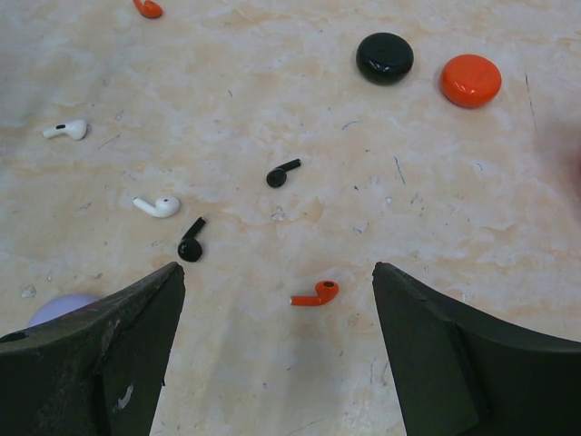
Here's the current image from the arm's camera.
Question: Should you shift left or right to be lined up with the lilac round disc?
Options: right | left
Answer: left

Question: how far forward must the claw go to be level with the lilac round disc
Report lengths in m.
Answer: 0.016 m

